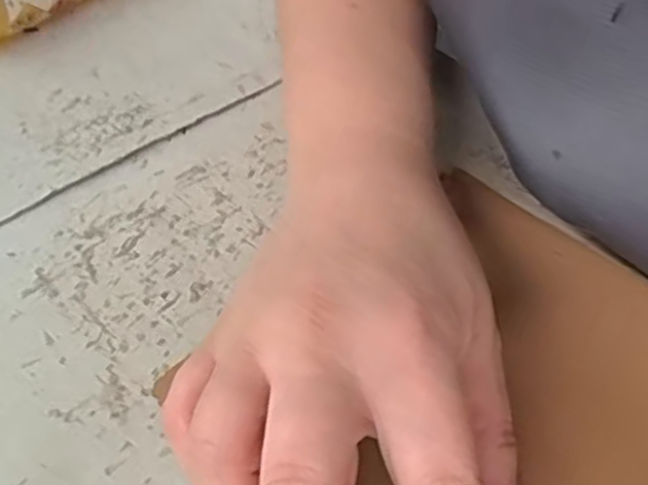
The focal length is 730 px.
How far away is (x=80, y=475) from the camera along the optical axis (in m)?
0.227

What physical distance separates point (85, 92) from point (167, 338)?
16.9 cm

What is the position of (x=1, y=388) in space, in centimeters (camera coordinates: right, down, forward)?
(-10.8, 4.9, 25.1)

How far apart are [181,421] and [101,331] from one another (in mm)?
76

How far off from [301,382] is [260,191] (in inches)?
5.40

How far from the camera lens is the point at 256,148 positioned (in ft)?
1.057

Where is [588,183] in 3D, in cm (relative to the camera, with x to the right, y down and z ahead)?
(7.7, -1.7, 20.8)

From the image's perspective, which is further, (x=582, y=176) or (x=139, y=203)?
(x=139, y=203)

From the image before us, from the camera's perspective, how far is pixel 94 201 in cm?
31.0

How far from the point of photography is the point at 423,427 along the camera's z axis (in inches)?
7.06

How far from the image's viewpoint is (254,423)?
18.5 centimetres

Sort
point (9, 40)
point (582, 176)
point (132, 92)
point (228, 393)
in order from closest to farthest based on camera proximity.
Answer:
point (228, 393) < point (582, 176) < point (132, 92) < point (9, 40)

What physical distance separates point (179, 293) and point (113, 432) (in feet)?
0.183

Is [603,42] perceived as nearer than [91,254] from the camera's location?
Yes

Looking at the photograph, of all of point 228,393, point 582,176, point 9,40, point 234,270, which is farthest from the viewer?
point 9,40

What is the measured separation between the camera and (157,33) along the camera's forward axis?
15.83 inches

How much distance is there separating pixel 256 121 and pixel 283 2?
0.056m

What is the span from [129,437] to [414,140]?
0.435ft

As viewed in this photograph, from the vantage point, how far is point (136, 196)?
30.9cm

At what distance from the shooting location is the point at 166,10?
0.415m

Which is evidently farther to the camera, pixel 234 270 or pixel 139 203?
pixel 139 203

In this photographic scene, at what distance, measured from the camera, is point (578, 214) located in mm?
217

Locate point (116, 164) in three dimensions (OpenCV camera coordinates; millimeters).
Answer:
(-91, -34, 323)
